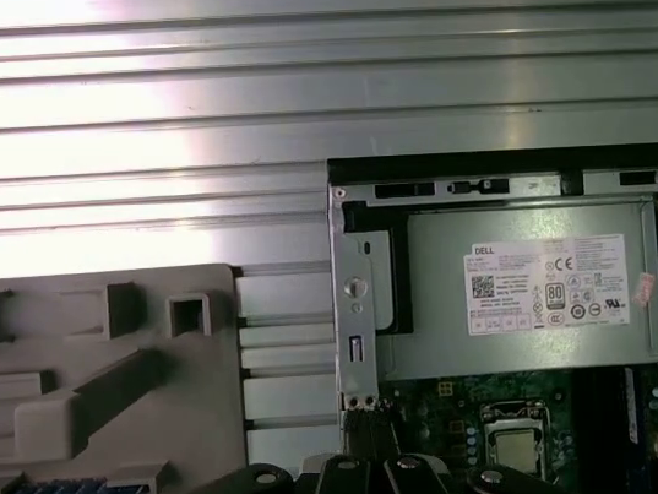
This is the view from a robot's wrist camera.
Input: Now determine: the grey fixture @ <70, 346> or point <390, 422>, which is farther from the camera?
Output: The grey fixture @ <70, 346>.
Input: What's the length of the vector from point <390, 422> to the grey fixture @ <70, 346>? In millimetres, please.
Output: 307mm.
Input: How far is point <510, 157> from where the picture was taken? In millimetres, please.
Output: 215mm.
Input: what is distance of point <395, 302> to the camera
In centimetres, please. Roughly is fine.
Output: 21cm.
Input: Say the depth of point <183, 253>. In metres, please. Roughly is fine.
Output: 0.38m.
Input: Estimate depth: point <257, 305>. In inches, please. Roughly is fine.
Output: 15in.
